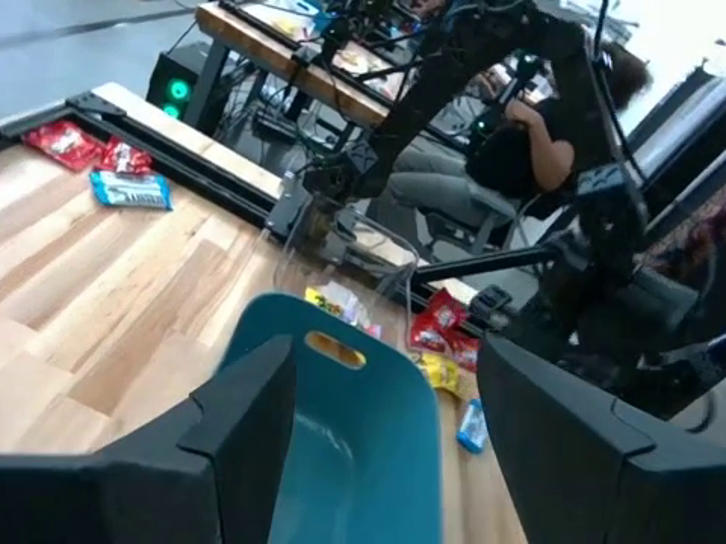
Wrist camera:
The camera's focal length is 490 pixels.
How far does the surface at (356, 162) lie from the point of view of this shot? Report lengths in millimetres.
It's about 663 mm away.
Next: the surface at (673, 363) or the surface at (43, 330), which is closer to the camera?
Looks like the surface at (43, 330).
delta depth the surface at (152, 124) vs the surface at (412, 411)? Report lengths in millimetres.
339 mm more distance.
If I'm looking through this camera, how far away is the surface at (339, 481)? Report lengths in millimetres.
459 mm, roughly.
